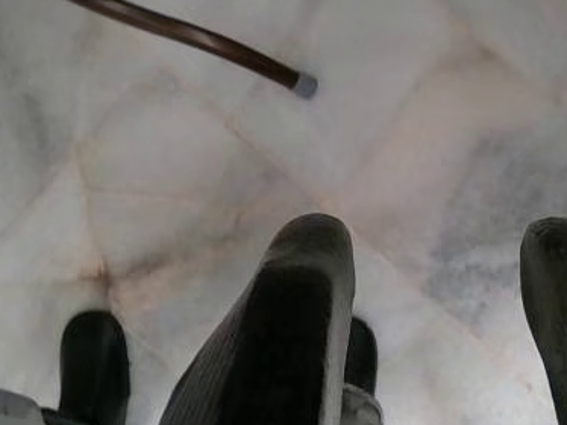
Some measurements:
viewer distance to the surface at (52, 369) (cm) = 69
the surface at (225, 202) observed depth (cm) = 68
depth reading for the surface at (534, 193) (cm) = 63
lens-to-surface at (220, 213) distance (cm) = 68
